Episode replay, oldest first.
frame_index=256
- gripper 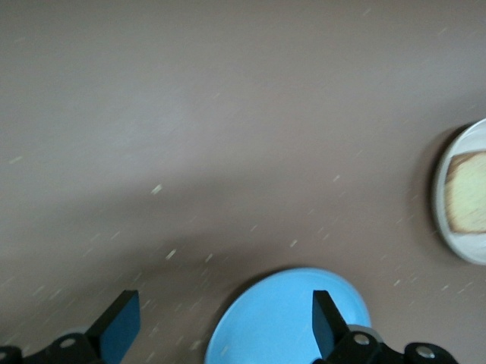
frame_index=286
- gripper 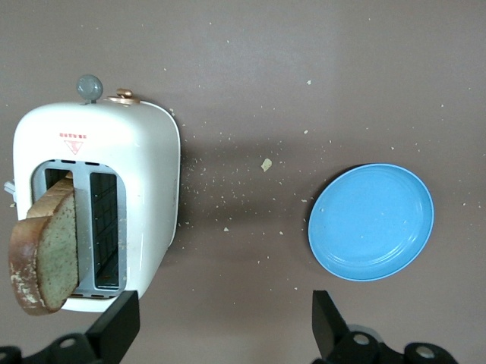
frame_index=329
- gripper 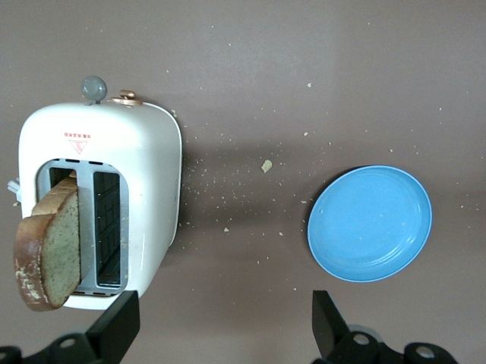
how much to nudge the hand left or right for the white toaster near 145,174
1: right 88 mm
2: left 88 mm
2
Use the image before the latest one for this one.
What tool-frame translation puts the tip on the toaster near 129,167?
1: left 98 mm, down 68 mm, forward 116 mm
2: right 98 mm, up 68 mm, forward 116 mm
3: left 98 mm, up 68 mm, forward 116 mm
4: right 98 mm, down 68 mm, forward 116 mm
3
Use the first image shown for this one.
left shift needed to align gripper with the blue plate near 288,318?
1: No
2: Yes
1
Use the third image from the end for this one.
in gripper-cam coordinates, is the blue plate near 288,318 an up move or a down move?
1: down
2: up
1
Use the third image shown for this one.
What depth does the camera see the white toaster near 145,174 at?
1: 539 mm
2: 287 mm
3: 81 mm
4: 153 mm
2
